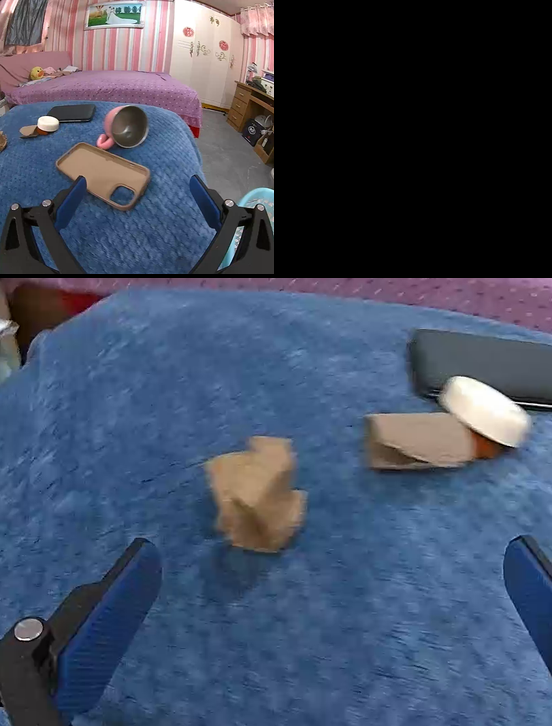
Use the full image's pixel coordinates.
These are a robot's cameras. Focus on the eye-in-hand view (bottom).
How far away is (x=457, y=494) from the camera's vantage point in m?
0.216

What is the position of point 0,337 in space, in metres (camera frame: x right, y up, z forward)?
(-0.462, 0.237, 0.541)

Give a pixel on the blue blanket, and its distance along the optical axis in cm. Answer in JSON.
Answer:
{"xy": [331, 706], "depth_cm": 14.4}

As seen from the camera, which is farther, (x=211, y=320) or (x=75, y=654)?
(x=211, y=320)

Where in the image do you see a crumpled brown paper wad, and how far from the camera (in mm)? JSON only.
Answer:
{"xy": [257, 493], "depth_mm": 170}

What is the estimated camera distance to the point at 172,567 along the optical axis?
0.622 feet

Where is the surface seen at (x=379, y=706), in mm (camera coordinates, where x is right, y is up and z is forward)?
(36, -79, 142)

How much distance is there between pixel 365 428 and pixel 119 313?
0.284 metres

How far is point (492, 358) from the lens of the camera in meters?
0.285

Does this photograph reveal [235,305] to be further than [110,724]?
Yes

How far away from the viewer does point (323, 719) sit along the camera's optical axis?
140 mm

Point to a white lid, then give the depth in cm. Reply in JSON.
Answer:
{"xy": [484, 411], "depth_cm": 22.3}

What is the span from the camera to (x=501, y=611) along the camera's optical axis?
0.164 meters

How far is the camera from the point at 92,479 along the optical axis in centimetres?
22.3

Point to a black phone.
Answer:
(496, 379)

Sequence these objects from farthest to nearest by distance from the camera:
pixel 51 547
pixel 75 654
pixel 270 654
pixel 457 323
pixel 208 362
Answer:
pixel 457 323
pixel 208 362
pixel 51 547
pixel 270 654
pixel 75 654

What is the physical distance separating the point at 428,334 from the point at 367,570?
218 millimetres

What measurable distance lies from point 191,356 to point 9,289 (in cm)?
125.0

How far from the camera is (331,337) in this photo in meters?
0.328

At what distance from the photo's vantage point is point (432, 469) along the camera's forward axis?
230 mm

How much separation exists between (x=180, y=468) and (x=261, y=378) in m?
0.102
